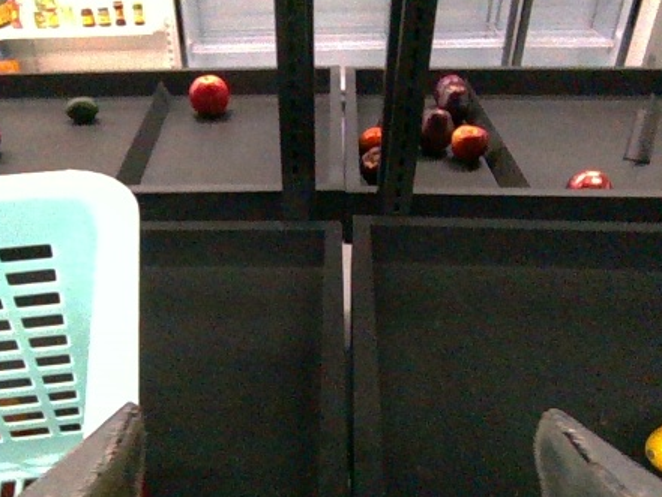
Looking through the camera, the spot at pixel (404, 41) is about eighty-one centimetres away.
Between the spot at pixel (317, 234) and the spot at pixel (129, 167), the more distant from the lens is the spot at pixel (129, 167).
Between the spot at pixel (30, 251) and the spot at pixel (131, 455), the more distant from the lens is the spot at pixel (30, 251).
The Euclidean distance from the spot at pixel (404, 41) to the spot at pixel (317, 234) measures twenty-nine centimetres.
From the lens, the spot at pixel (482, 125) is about one hundred forty centimetres away.
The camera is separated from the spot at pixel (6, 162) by one hundred twenty-five centimetres.
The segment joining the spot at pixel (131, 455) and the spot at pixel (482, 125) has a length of one hundred forty centimetres.
